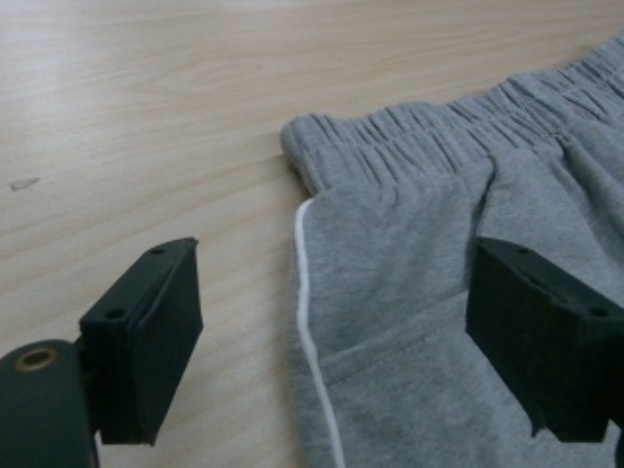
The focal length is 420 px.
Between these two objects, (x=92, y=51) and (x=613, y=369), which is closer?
(x=613, y=369)

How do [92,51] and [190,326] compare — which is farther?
[92,51]

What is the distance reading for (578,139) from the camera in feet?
0.661

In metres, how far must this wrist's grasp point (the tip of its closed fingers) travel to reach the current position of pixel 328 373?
0.029

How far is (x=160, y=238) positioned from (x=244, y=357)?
1.98 inches

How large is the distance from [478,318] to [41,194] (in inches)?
5.59

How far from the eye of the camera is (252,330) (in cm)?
13.5

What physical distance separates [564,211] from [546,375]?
133 millimetres

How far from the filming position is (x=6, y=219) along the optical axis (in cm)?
13.5

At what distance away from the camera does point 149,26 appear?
8.09 inches

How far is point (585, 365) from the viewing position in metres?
0.065

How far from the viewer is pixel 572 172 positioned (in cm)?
19.7

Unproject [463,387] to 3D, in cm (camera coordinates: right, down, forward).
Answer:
(4.2, 4.2, 11.8)

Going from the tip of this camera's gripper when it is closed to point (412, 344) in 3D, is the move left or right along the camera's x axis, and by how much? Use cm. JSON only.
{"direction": "right", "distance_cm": 2.2}

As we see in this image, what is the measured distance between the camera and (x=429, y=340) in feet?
0.409

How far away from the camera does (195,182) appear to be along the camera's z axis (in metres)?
0.161

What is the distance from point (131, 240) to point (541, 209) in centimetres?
16.0

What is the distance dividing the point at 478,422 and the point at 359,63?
18.6cm

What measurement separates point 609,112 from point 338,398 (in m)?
0.225

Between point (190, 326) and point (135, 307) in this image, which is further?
point (190, 326)

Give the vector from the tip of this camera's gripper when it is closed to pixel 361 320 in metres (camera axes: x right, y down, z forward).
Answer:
(0.007, 0.017, 0.007)

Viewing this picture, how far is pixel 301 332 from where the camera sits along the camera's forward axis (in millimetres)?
107

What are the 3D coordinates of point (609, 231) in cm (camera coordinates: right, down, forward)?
(13.0, -0.1, 18.6)

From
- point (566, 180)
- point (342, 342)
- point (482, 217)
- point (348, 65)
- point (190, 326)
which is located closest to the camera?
point (190, 326)

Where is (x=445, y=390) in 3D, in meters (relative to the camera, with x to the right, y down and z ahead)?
(0.036, 0.043, 0.116)

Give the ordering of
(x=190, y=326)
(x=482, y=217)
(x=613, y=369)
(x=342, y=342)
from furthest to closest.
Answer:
(x=482, y=217)
(x=342, y=342)
(x=190, y=326)
(x=613, y=369)

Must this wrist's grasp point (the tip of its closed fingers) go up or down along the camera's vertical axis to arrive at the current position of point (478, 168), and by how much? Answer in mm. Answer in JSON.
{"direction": "up", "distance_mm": 35}
